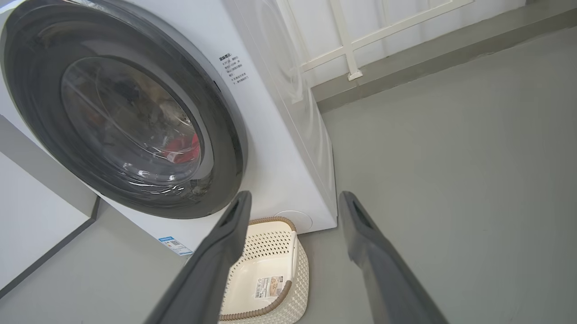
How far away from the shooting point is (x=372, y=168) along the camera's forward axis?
74.1 cm

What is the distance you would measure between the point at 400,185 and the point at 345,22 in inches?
34.72

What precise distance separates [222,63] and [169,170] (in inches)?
13.17

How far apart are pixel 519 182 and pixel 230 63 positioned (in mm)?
673

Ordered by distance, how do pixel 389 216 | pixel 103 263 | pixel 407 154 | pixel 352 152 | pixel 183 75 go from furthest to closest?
1. pixel 103 263
2. pixel 352 152
3. pixel 407 154
4. pixel 389 216
5. pixel 183 75

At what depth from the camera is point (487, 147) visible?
23.41 inches

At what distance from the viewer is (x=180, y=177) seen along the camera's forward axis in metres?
0.540

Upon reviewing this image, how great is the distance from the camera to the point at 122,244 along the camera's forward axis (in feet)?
3.741

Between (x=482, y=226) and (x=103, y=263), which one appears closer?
(x=482, y=226)

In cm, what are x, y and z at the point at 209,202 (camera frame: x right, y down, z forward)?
(-18.4, 4.8, 51.1)

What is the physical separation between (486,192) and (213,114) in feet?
2.057

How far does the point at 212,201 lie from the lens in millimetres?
507

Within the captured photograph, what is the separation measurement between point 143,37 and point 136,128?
26.5 centimetres

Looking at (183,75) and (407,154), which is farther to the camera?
(407,154)

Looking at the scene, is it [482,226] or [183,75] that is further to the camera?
[482,226]

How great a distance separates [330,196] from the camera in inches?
24.15

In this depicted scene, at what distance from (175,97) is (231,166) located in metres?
0.150

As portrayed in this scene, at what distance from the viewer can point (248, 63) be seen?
1.123ft

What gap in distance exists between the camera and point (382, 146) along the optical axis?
800mm

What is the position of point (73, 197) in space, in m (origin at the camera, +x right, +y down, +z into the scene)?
(-1.429, 0.106, 1.408)

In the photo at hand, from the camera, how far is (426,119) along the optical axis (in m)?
0.795

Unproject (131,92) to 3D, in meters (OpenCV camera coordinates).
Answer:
(-0.317, -0.180, 0.432)

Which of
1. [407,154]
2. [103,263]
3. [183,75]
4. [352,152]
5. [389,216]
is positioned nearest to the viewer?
[183,75]
